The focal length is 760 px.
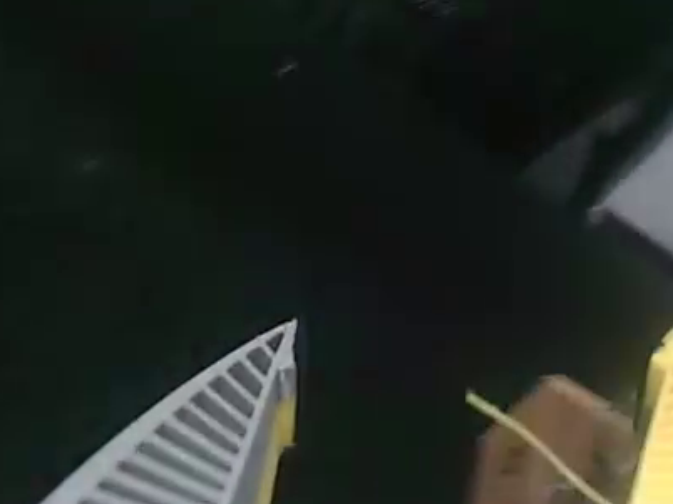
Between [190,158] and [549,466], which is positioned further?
[190,158]

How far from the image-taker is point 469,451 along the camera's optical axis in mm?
314

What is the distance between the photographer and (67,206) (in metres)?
0.301

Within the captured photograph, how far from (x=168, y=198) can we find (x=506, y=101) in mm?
303

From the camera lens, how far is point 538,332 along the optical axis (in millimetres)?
375

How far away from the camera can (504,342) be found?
0.361m

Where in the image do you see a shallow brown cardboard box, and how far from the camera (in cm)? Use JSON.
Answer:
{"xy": [539, 491], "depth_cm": 25.7}

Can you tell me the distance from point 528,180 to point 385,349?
18.1 cm

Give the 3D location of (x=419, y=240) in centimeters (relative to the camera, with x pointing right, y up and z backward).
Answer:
(4.1, 0.6, -37.8)

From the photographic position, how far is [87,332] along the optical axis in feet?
0.899

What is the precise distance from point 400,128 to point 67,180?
19.3cm

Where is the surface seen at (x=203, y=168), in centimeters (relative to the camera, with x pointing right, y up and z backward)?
(-5.9, 3.8, -34.3)

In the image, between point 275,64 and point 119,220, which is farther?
point 275,64

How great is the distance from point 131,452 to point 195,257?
219mm

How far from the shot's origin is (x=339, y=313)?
327 millimetres

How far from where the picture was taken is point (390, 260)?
0.361 m

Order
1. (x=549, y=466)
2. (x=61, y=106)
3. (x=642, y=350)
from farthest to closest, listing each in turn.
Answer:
(x=642, y=350) > (x=61, y=106) > (x=549, y=466)

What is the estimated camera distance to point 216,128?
36.4 cm
